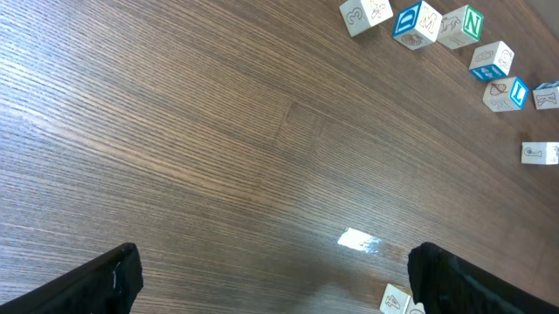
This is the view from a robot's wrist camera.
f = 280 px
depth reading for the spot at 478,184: 36 centimetres
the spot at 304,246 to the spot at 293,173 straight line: 7 centimetres
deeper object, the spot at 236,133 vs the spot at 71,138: the spot at 236,133
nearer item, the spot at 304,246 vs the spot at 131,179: the spot at 131,179
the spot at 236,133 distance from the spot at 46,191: 13 centimetres
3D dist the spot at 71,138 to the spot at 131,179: 5 centimetres
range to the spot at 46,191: 18 centimetres
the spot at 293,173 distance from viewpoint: 25 centimetres
